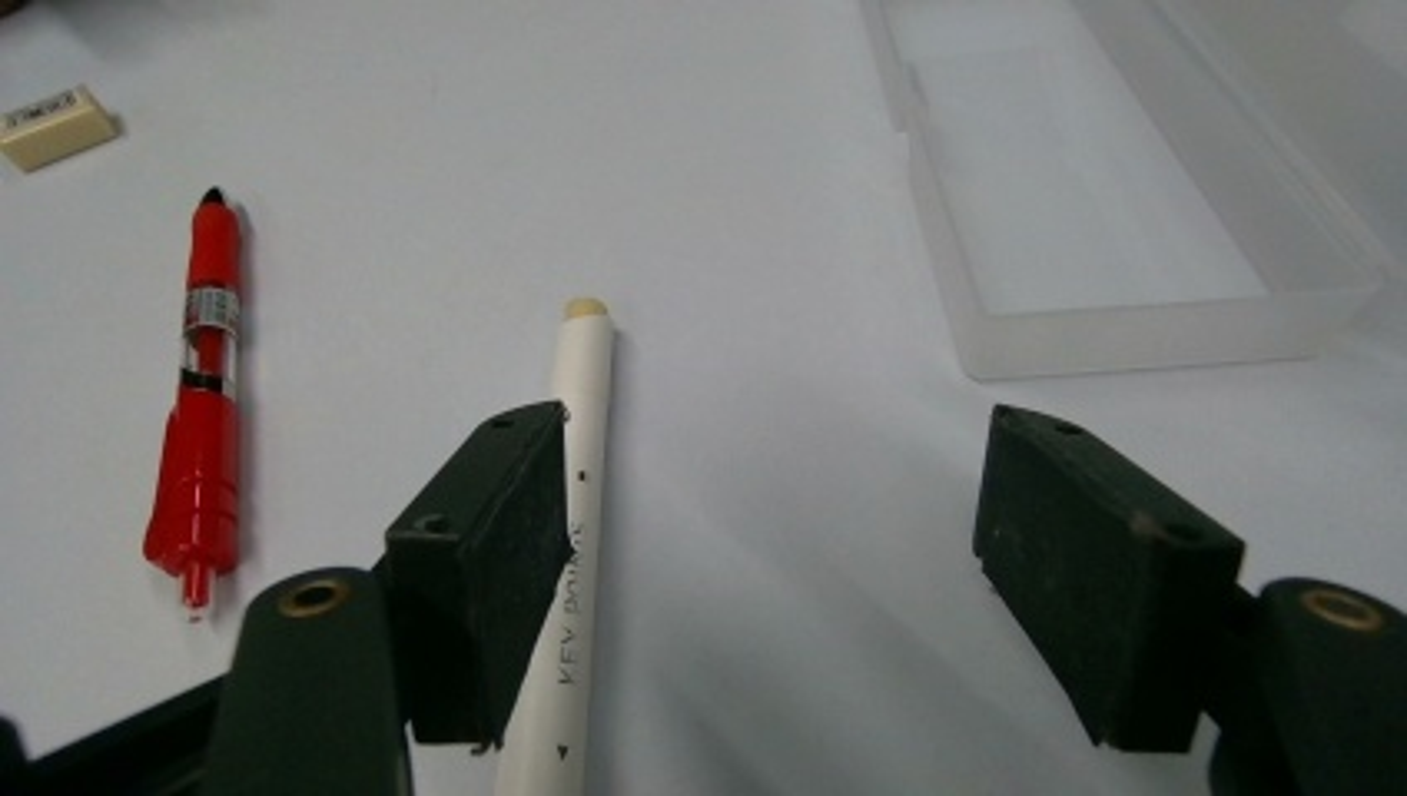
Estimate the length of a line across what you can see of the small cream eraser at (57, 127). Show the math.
Real size ≈ 2.0 cm
Edges: (47, 100), (68, 156)
Apparent size = sqrt((68 - 47)^2 + (156 - 100)^2) = 60 px
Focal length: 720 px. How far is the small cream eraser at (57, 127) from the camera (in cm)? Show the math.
Depth = focal length * real size / apparent size = 720 * 2.0 / 60 = 24.0 cm
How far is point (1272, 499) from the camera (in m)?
0.126
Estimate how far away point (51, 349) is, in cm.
19.5
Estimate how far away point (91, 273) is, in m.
0.214
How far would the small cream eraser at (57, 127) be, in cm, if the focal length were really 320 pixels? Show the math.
Depth = focal length * real size / apparent size = 320 * 2.0 / 60 = 10.7 cm
